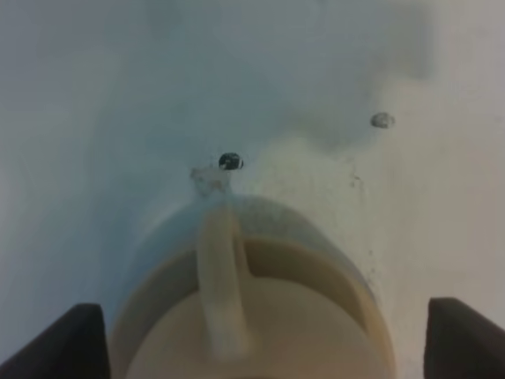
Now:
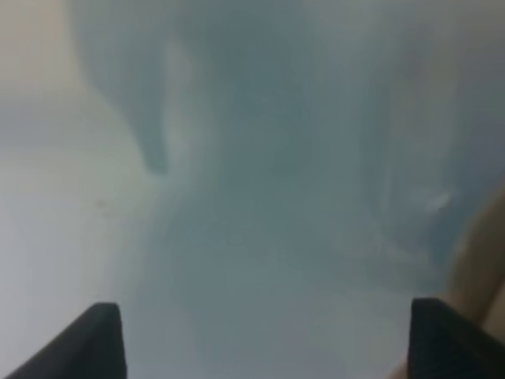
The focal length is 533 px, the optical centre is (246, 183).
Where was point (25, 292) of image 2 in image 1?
out of view
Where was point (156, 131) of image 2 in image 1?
out of view
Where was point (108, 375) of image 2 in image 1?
on the gripper
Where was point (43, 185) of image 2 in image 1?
out of view
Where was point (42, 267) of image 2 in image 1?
out of view
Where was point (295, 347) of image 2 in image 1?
out of view
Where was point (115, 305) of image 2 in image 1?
on the gripper
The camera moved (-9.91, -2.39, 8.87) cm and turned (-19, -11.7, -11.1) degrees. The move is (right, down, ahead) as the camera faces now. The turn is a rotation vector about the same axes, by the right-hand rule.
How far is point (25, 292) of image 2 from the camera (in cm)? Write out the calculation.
In image 1: out of view, so can't triangulate
Depth by eye: about 21.2 cm
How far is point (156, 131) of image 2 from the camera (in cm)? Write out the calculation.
In image 1: out of view, so can't triangulate
Depth by eye: about 16.0 cm
